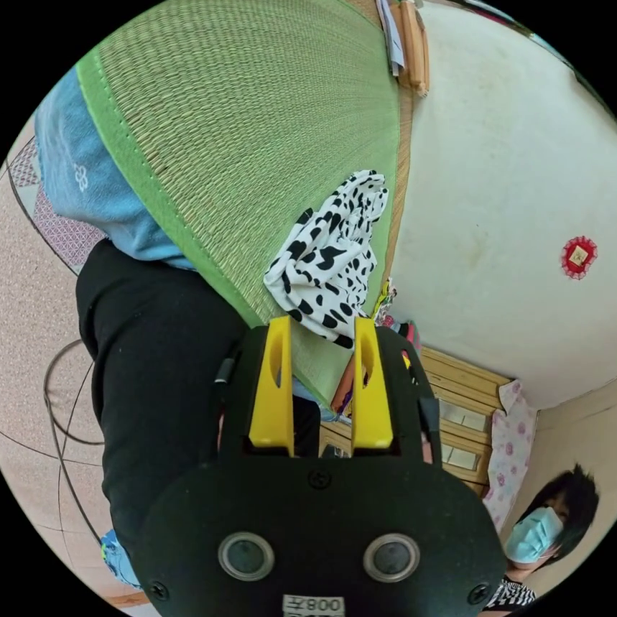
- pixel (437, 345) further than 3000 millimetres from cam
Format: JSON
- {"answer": false}
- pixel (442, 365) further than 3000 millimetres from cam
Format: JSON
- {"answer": false}
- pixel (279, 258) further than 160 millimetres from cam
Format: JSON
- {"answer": true}
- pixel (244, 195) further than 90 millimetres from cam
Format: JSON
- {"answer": true}
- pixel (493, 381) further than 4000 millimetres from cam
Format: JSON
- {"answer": false}
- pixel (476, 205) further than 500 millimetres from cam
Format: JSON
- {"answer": true}
